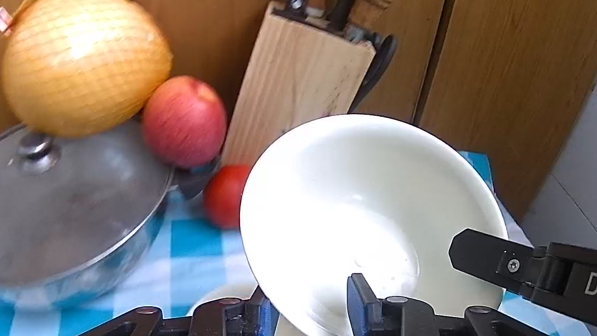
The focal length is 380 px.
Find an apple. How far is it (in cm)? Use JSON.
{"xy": [184, 113], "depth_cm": 30.8}
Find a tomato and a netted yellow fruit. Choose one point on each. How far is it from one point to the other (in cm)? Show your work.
Tomato: at (224, 190), depth ≈ 37.0 cm
Netted yellow fruit: at (85, 56), depth ≈ 24.7 cm
Gap in the image plane ≈ 13.8 cm
Depth gap = 37.0 − 24.7 = 12.3 cm
Total distance = √(gap in the image plane² + depth gap²) = √(13.8² + 12.3²) = 18.5 cm
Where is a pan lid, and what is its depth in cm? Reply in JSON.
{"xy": [34, 208], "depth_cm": 25.3}
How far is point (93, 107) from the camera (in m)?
0.274
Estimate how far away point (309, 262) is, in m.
0.166
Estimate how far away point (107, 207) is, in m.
0.278
